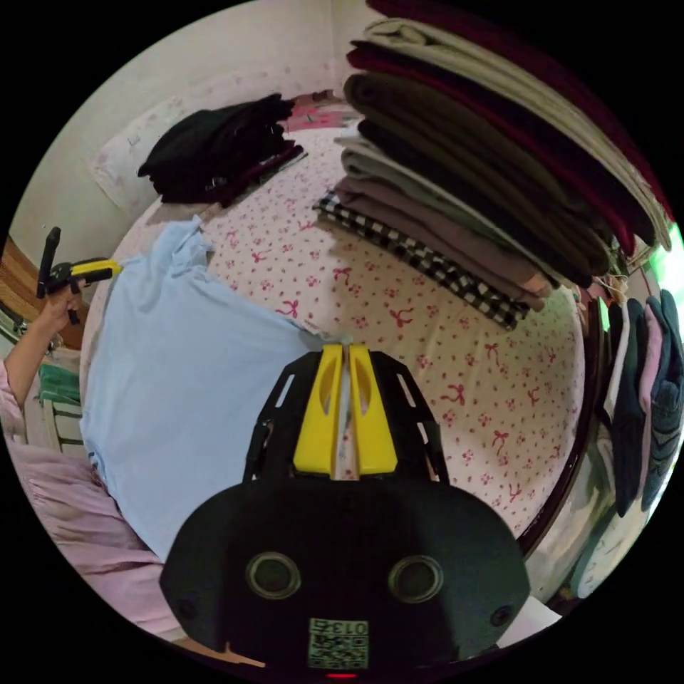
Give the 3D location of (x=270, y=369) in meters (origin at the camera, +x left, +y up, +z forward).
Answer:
(0.086, -0.026, 0.225)

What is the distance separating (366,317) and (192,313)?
0.852ft

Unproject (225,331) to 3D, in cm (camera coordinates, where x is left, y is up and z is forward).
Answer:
(15.9, 2.2, 24.1)

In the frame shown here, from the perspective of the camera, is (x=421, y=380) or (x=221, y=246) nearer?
(x=421, y=380)

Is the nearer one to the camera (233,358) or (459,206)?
(459,206)

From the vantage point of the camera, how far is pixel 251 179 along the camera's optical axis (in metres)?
0.314

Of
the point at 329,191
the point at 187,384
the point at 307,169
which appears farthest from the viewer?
the point at 307,169

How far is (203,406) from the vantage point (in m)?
0.211

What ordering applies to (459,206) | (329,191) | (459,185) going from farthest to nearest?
(329,191) → (459,206) → (459,185)

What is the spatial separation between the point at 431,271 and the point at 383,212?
10.3 centimetres

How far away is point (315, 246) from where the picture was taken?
0.904ft

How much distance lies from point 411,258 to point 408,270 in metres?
0.018

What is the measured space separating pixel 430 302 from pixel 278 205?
32.5 cm

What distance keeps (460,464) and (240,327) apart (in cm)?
32.4

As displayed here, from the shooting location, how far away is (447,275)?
24.2cm

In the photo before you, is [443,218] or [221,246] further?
[221,246]

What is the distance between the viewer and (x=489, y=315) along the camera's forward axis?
0.235m

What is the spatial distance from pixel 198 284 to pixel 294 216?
0.201 metres

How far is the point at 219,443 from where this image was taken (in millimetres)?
198

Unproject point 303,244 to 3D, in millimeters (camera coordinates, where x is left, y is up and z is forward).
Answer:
(62, 159, 278)

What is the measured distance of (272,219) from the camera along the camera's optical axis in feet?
0.985

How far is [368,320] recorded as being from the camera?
0.240 meters

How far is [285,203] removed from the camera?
0.315 metres
